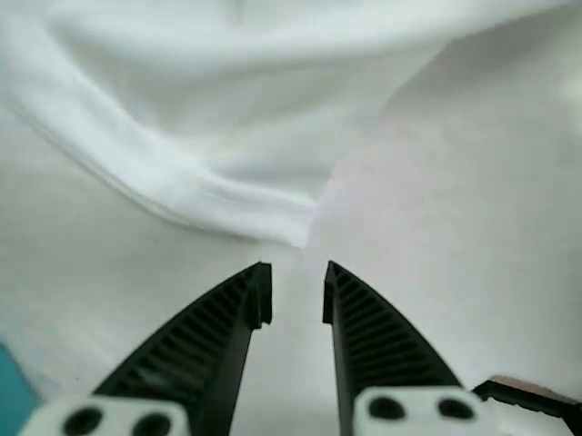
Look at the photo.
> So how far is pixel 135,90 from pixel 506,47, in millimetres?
Somewhere around 115 mm.
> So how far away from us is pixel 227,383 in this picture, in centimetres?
9.5 cm from the camera.
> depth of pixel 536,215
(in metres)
About 0.155 m from the camera.
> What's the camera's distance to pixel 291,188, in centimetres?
About 14.5 cm from the camera.
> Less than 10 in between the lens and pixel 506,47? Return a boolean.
True
